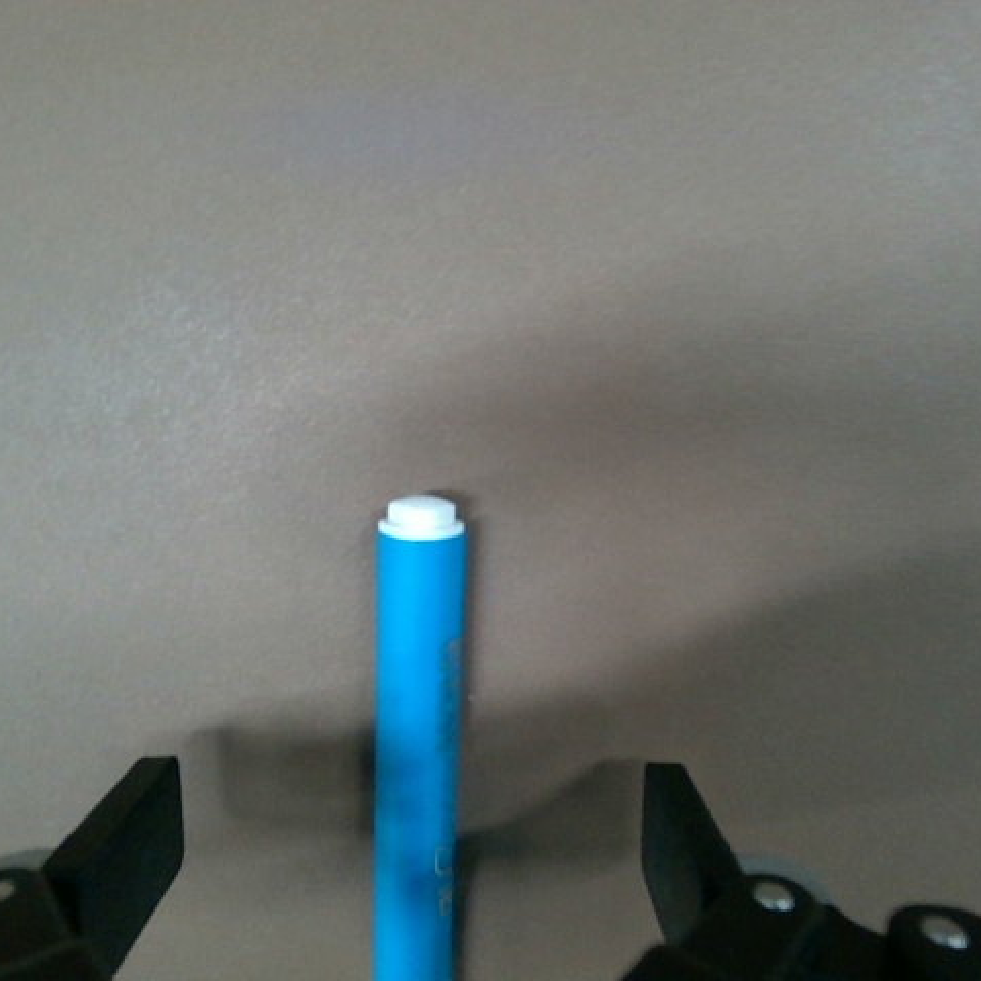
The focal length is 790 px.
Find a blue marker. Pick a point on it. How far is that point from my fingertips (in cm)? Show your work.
Where the fingertips would meet: at (421, 781), depth ≈ 16.4 cm
Blue marker: at (419, 536), depth ≈ 14.0 cm
Ahead = object depth - fingertip depth = 14.0 - 16.4 = -2.4 cm
Right of the fingertips ≈ 0.1 cm
Down from the fingertips ≈ -5.2 cm
Distance = √(ahead² + right² + down²) = √((-2.4)² + 0.1² + (-5.2)²) = 5.7 cm
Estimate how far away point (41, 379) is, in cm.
15.1
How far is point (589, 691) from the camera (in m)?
0.152
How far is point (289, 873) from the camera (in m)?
0.161
